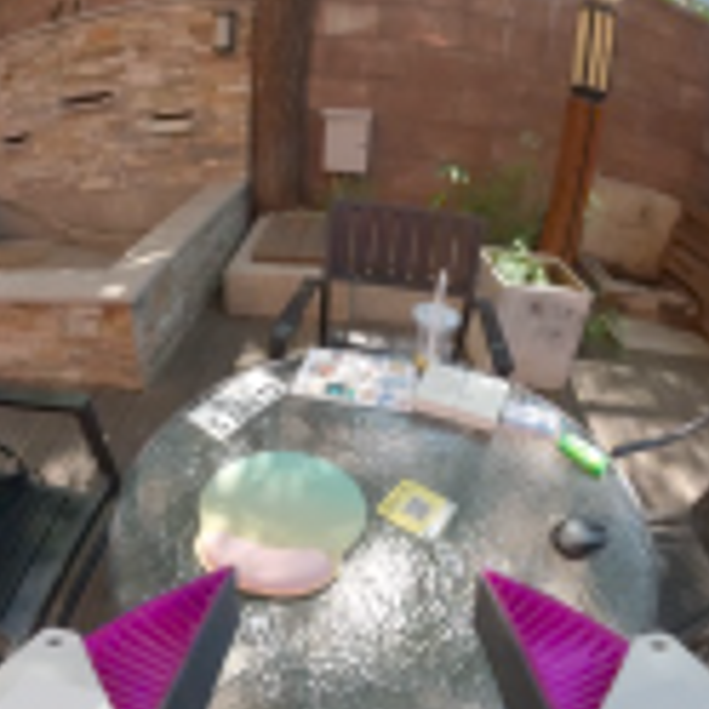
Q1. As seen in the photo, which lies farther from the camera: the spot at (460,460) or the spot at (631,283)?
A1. The spot at (631,283).

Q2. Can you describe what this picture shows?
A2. A gripper with magenta fingers reaches over a round glass patio table holding a mouse, a round pastel mat, a cup with a straw and some papers, with chairs, plants and stone walls around it.

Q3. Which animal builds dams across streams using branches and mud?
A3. Beavers build dams from branches and mud.

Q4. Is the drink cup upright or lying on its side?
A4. upright

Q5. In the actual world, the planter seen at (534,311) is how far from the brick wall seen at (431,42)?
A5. About 2.24 m.

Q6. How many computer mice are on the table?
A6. There is one computer mouse on the table.

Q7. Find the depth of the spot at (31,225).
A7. About 3.43 m.

